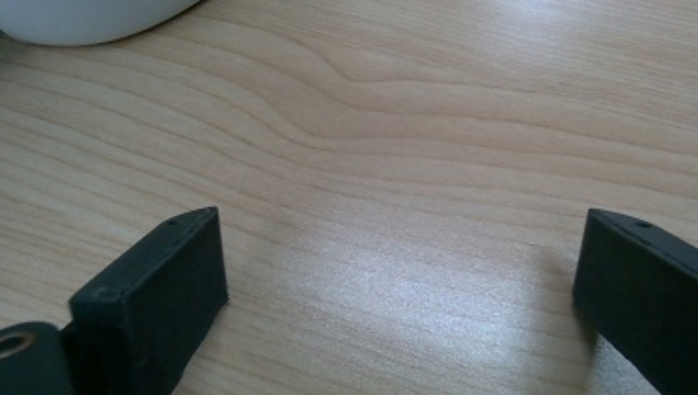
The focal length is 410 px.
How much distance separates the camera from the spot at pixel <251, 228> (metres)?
0.109 m
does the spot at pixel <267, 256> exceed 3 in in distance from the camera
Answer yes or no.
yes
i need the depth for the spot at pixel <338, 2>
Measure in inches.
6.0 in
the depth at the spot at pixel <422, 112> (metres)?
0.126 m
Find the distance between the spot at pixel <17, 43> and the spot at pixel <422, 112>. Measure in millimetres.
144 mm
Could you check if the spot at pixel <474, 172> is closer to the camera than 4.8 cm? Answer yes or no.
no
